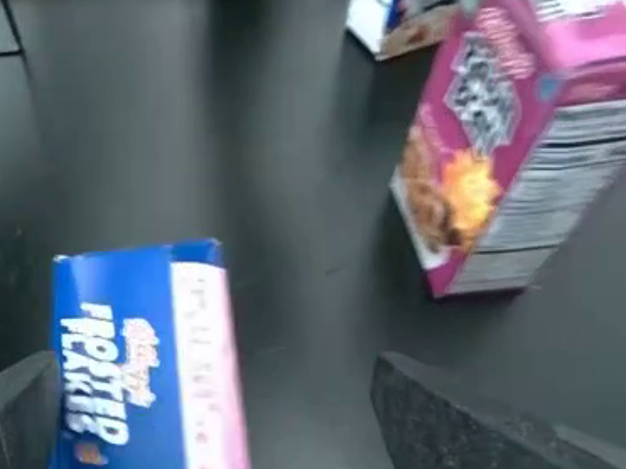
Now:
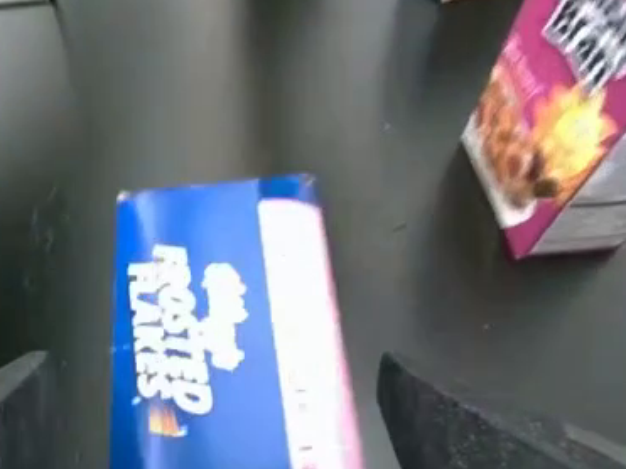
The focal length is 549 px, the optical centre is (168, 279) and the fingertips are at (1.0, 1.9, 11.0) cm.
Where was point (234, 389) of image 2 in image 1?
[146, 423]
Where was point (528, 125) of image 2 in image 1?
[438, 181]
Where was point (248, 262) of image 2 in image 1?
[161, 317]
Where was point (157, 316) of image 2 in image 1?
[85, 363]
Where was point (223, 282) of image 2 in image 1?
[140, 335]
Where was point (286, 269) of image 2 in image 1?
[192, 323]
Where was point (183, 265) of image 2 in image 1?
[107, 320]
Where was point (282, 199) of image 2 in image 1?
[192, 263]
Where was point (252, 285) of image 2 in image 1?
[163, 337]
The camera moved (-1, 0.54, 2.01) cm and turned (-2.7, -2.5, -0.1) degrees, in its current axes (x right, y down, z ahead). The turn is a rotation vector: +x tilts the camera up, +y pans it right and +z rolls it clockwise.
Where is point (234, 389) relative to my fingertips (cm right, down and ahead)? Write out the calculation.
Match in image 1: (146, 423)
Lens distortion: small
Corrected for the turn = (146, 423) rotated by (2.7, 2.5, 0.1) degrees = (170, 396)
Parallax in x = 170 − 234 = -64 px
Pixels from centre = 170 − 168 = 2 px
Depth = (focal length × move right − pixels from centre × move ahead) ÷ parallax = (549 × (-1) − 2 × 2.01) ÷ (-64) = (-549 − 4.02) ÷ (-64) = -553.02 ÷ (-64) = 8.6 cm
Right of the camera = (x − centre x) × depth ÷ focal length = (234 − 168) × 8.6 ÷ 549 = 1.0 cm
Down from the camera = (y − centre y) × depth ÷ focal length = (389 − 279) × 8.6 ÷ 549 = 1.7 cm
Offset = (right, down, depth) − fingertips = (1.0, 1.7, 8.6) − (1.0, 1.9, 11.0) = (0.0, -0.2, -2.4) cm
Between the fingers? yes
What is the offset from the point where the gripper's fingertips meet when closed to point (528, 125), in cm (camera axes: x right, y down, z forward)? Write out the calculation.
Match in image 1: (438, 181)
Lens distortion: small
Corrected for the turn = (438, 181) rotated by (2.7, 2.5, 0.1) degrees = (471, 152)
Parallax in x = 471 − 528 = -57 px
Pixels from centre = 471 − 168 = 303 px
Depth = (focal length × move right − pixels from centre × move ahead) ÷ parallax = (549 × (-1) − 303 × 2.01) ÷ (-57) = (-549 − 609.03) ÷ (-57) = -1158.03 ÷ (-57) = 20.3 cm
Right of the camera ≈ 13.5 cm
Down from the camera ≈ -5.8 cm
Offset = (right, down, depth) − fingertips = (13.5, -5.8, 20.3) − (1.0, 1.9, 11.0) = (12.5, -7.7, 9.3) cm
Between the fingers? no
